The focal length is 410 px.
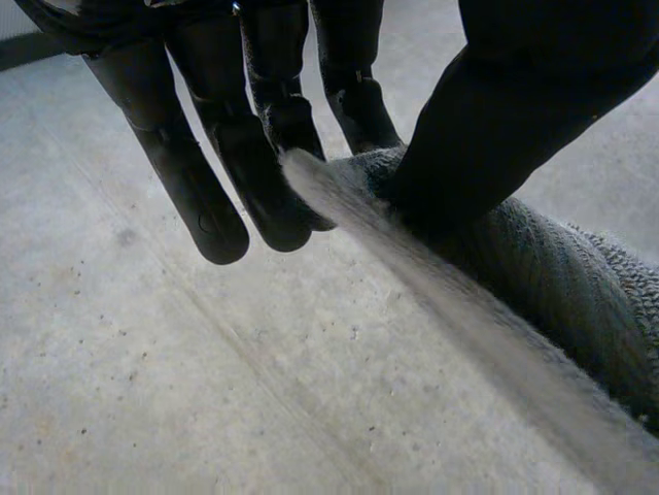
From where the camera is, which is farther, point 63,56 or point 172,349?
point 63,56

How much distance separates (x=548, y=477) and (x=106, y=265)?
0.908 metres

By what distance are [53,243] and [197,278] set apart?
1.027 ft

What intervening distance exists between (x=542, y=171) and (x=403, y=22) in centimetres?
77.5

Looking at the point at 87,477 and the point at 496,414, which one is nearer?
the point at 87,477

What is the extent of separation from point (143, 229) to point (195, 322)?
0.850ft

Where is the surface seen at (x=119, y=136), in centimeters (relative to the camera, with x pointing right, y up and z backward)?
(-54.1, 29.4, -103.2)

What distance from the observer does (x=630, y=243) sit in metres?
1.012

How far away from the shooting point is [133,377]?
0.699m

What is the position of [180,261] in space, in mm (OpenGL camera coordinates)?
(-313, -22, -843)

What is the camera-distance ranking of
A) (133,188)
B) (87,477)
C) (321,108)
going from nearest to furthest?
1. (87,477)
2. (133,188)
3. (321,108)

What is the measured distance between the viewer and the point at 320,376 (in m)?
0.738

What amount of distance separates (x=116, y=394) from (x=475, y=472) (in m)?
0.618

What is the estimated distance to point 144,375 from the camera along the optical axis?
2.307ft

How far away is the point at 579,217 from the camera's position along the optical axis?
3.429 ft

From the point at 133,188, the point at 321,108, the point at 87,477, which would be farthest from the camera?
the point at 321,108

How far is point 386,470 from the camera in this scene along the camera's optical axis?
2.166ft

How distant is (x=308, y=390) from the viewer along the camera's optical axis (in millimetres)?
721

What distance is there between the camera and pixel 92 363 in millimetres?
705

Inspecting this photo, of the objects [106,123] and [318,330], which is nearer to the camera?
[318,330]

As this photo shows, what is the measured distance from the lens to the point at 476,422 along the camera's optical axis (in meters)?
0.720

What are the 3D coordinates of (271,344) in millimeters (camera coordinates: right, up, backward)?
(-112, -177, -763)

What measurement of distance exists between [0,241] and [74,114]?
41.7 centimetres
